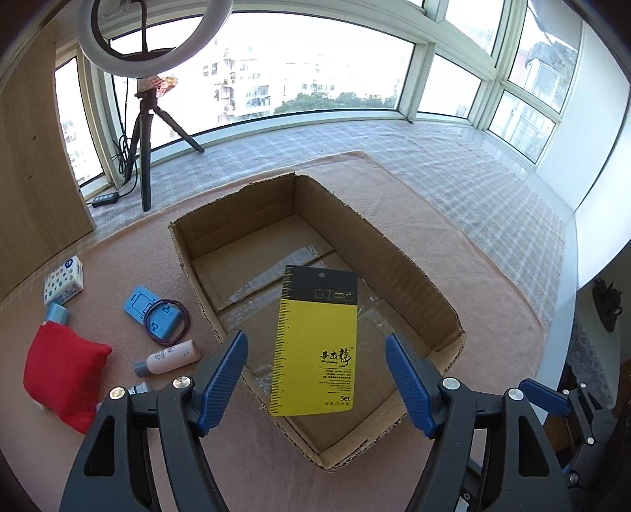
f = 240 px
Of the spot at 518,232 and the cardboard box at 418,283, the more remote from the camera is the spot at 518,232.
Seen from the camera, of the spot at 518,310 and the spot at 501,368 the further one is the spot at 518,310.
From the lens, the spot at 167,275 is about 0.244 metres away.
Measured point to point, the spot at 167,275 and the cardboard box at 418,283 are 0.269 metres apart.
In the real scene, the spot at 228,217 and the spot at 518,310 are separated by 0.419 metres, point to point.
Measured from the camera, the spot at 228,217 is 0.256 metres away.
The 3D distance between the spot at 518,232 and the spot at 416,418 comes to 0.535 metres.
